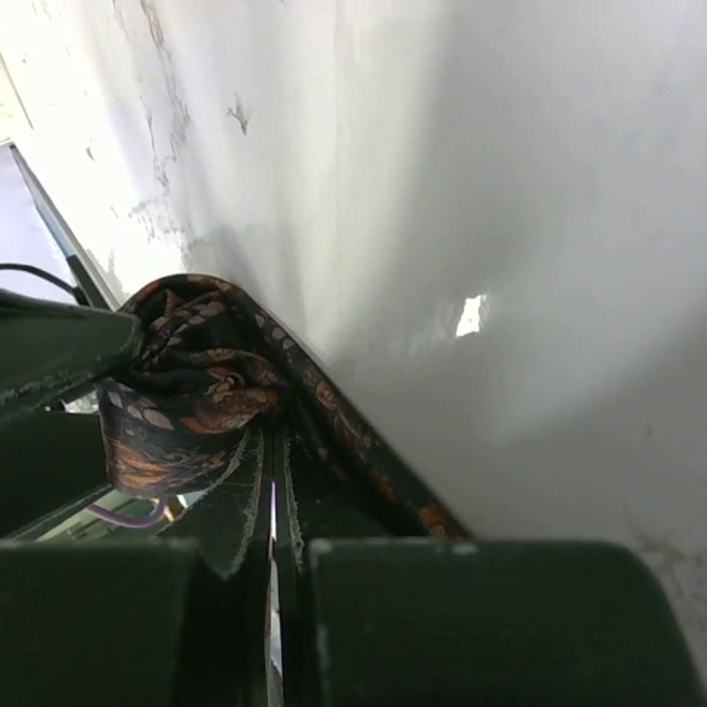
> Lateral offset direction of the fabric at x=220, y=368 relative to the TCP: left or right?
left
